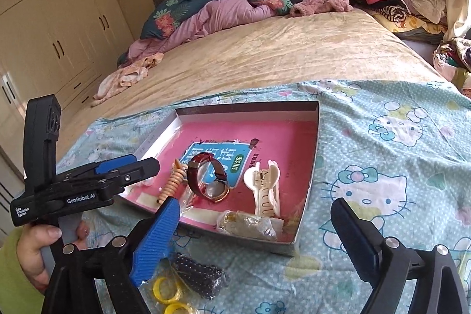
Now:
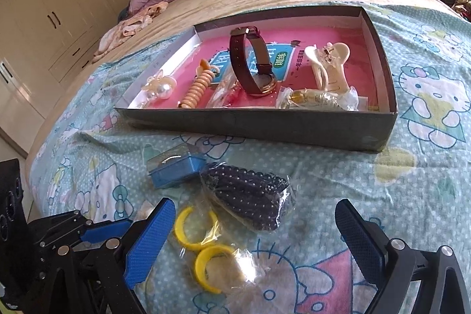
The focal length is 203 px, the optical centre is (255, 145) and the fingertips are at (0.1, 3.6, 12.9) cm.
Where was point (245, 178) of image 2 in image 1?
[195, 268]
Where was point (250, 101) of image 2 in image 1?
[208, 204]
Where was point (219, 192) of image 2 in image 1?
[179, 273]
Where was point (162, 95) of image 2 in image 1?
[146, 183]
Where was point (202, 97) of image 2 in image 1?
[176, 193]
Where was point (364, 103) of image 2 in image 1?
[280, 226]
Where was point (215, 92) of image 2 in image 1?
[186, 190]
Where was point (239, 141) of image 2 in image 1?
[197, 236]
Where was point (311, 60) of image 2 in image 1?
[248, 184]
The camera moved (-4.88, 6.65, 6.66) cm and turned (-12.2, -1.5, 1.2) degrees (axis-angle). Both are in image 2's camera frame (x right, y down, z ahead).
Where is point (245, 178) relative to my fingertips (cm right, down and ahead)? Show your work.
Same point in image 1: (195, 268)
Lens distortion: too large to triangulate
Depth by eye ≈ 13.4 cm
Right of the camera = (x - centre x) * depth / focal length = (245 - 255) * 13.4 / 203 = -0.7 cm
Down from the camera = (y - centre y) * depth / focal length = (178 - 145) * 13.4 / 203 = 2.2 cm
Offset = (right, down, depth) - fingertips = (-0.7, 2.2, 13.4) - (0.1, 3.6, 12.9) = (-0.8, -1.4, 0.5) cm
Between the fingers? maybe
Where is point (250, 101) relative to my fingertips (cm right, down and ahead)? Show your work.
Same point in image 1: (208, 204)
Lens distortion: too large to triangulate
Depth by eye ≈ 19.5 cm
Right of the camera = (x - centre x) * depth / focal length = (250 - 255) * 19.5 / 203 = -0.5 cm
Down from the camera = (y - centre y) * depth / focal length = (101 - 145) * 19.5 / 203 = -4.2 cm
Offset = (right, down, depth) - fingertips = (-0.5, -4.2, 19.5) - (0.1, 3.6, 12.9) = (-0.6, -7.8, 6.6) cm
Between the fingers? no
